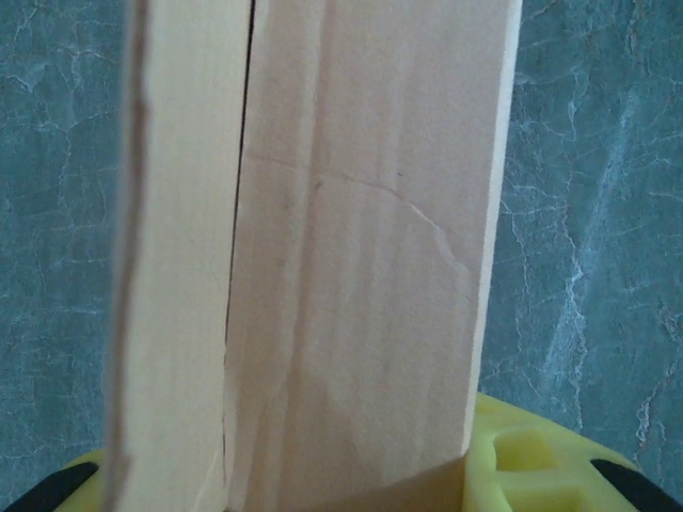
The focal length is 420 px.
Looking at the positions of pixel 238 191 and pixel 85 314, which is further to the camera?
pixel 85 314

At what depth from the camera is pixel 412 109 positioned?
0.06 metres

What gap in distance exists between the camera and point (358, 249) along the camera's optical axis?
0.06m

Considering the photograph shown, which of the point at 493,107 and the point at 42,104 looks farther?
the point at 42,104

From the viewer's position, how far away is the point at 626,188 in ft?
0.51

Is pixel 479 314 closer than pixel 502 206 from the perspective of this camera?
Yes

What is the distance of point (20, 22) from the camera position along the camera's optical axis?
6.86 inches

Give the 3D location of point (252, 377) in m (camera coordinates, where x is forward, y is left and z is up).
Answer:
(0.063, 0.013, -0.018)

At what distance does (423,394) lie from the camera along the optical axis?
0.203ft

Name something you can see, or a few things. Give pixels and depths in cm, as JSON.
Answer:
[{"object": "box", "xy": [352, 267], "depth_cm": 6.1}]

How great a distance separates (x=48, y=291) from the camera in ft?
0.58

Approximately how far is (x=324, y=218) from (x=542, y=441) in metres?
0.05

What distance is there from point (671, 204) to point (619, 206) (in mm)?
18

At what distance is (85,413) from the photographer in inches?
7.01

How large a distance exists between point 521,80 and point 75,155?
0.18 m

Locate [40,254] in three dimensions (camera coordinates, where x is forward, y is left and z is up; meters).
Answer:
(0.177, 0.126, 0.001)

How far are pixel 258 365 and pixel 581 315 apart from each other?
142 mm

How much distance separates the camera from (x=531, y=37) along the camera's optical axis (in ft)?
0.51
